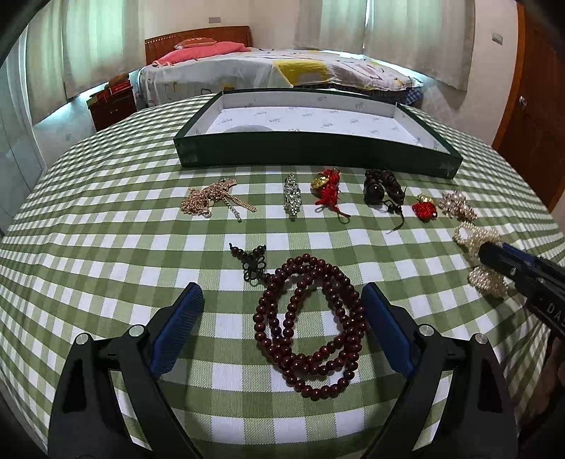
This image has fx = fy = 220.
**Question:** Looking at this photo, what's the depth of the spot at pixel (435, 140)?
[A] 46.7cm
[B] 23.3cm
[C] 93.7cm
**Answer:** [B] 23.3cm

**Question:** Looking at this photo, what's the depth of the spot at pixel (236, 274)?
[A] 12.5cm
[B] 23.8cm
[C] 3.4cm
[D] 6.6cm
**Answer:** [A] 12.5cm

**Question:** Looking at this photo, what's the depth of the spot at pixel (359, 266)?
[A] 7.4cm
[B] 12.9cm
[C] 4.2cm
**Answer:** [B] 12.9cm

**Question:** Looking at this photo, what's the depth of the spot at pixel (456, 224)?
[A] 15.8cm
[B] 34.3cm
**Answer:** [A] 15.8cm

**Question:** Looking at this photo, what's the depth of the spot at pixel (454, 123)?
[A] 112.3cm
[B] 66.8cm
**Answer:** [A] 112.3cm

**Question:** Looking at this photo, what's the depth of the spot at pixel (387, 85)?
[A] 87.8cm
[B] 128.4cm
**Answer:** [A] 87.8cm

